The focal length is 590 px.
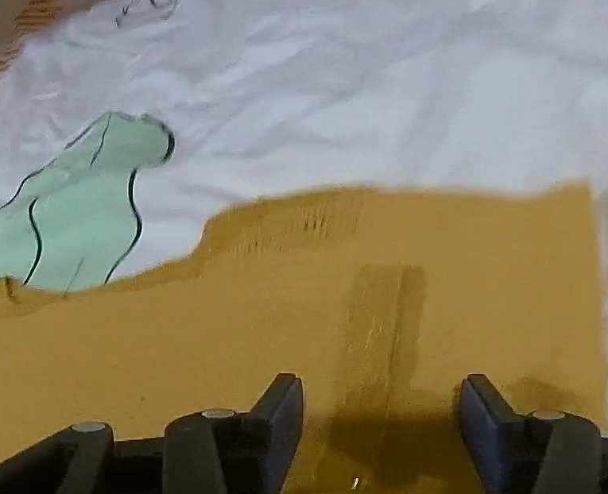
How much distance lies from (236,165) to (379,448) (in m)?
0.17

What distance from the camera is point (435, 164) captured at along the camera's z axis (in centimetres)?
23.6

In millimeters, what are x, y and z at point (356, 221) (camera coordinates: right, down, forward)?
(20, -9, 223)

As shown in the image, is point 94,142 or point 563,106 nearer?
point 563,106

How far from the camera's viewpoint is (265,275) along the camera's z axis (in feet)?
0.72

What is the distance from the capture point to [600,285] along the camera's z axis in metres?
0.16

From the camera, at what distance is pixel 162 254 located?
0.27 meters

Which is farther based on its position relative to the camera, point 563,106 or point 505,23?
point 505,23

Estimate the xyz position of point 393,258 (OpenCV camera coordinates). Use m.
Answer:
(0.030, 0.004, 0.200)

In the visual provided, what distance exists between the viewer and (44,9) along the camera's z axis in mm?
890

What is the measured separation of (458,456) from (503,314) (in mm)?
46

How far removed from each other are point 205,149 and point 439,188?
0.14 metres

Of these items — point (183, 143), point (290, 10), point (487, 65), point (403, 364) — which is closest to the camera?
point (403, 364)

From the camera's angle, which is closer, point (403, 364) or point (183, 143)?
point (403, 364)

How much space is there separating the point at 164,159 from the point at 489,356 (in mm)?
230

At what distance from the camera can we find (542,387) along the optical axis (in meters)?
0.14

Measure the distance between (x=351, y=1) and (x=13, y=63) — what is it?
1.863ft

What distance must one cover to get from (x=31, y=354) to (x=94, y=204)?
0.10 metres

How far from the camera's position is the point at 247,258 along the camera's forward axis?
231 mm

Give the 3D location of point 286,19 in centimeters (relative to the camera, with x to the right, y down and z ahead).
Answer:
(-1.5, -16.4, 40.7)

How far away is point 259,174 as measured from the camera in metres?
0.27

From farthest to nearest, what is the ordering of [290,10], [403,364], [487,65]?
[290,10], [487,65], [403,364]

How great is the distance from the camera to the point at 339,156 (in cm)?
26.2
